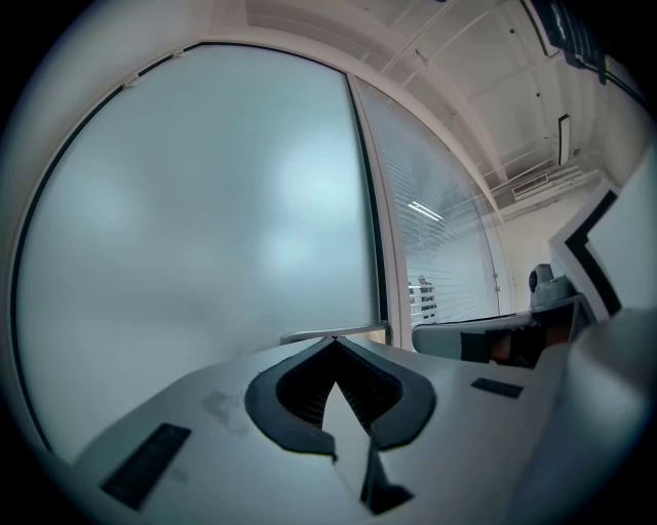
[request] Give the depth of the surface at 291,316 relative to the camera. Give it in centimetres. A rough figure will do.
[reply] About 23 centimetres from the camera.
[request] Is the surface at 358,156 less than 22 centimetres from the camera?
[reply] no
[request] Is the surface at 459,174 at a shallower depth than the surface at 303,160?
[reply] no
